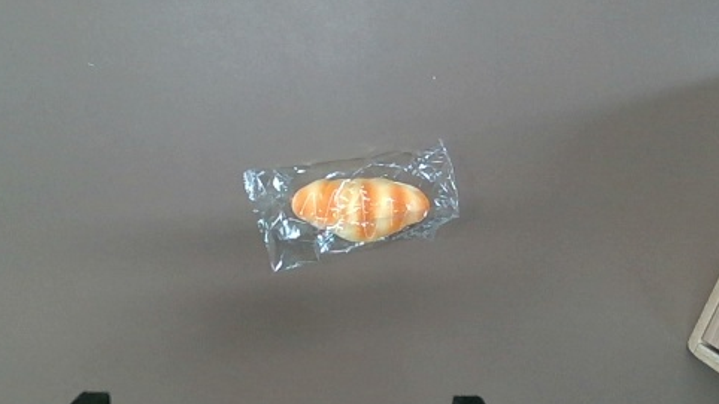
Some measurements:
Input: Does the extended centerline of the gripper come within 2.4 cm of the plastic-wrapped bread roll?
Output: No
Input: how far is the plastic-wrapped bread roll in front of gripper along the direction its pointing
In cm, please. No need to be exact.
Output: 38 cm
